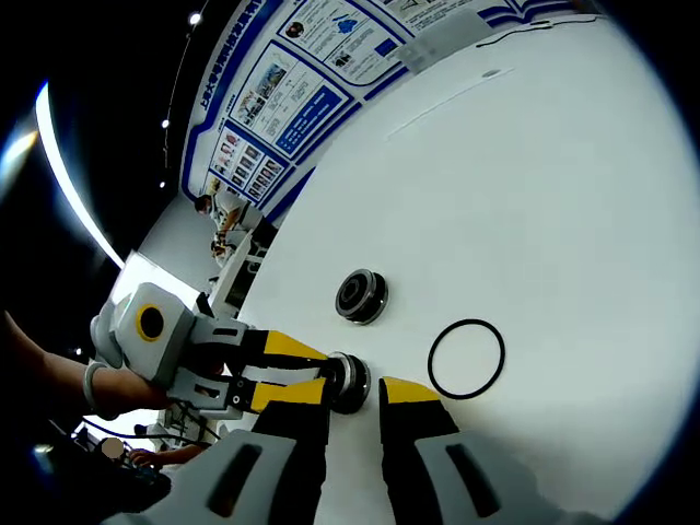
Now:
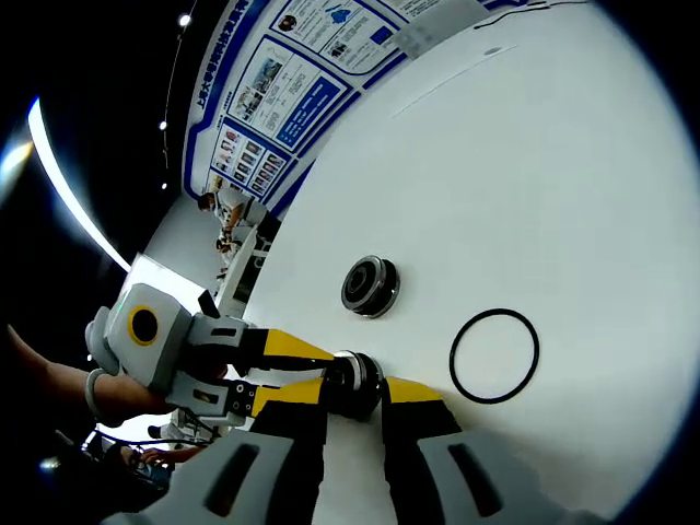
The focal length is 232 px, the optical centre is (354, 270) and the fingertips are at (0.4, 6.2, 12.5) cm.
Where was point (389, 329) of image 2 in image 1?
[378, 334]
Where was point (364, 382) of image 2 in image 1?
[353, 380]
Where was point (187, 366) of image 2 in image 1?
[188, 363]
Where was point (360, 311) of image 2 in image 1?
[352, 317]
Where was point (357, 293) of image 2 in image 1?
[349, 302]
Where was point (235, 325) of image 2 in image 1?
[236, 326]
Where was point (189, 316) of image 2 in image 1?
[192, 316]
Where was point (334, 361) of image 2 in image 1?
[327, 361]
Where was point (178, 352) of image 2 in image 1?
[181, 349]
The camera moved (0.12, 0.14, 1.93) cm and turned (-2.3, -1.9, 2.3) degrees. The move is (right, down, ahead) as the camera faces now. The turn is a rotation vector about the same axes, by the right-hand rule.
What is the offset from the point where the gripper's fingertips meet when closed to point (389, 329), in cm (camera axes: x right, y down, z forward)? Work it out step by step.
Match in image 1: (378, 334)
Lens distortion: small
With the camera's turn undone = (378, 334) rotated by (2.3, 1.9, -2.3) degrees = (388, 323)
Disparity in y = 323 − 329 = -6 px, too small to triangulate
Estimated depth ≈ 14.2 cm
Right of the camera ≈ 2.3 cm
Down from the camera ≈ 3.8 cm
From the fingertips = (right, down, depth) − fingertips = (2.3, 3.8, 14.2) − (0.4, 6.2, 12.5) = (1.9, -2.4, 1.7) cm
Is that point where the fingertips would close? no
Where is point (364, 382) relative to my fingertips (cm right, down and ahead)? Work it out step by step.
Match in image 1: (353, 380)
Lens distortion: small
With the camera's turn undone = (353, 380) rotated by (2.3, 1.9, -2.3) degrees = (365, 369)
Disparity in y = 369 − 382 = -13 px
Pixels from centre = 369 − 270 = 99 px
Depth = (focal length × move down − pixels from centre × move ahead) ÷ disparity = (232 × 0.14 − 99 × 1.93) ÷ (-13) = (32.48 − 191.07) ÷ (-13) = -158.59 ÷ (-13) = 12.2 cm
Right of the camera ≈ 0.6 cm
Down from the camera ≈ 6.4 cm
From the fingertips = (right, down, depth) − fingertips = (0.6, 6.4, 12.2) − (0.4, 6.2, 12.5) = (0.2, 0.2, -0.3) cm
Is that point where the fingertips would close? yes
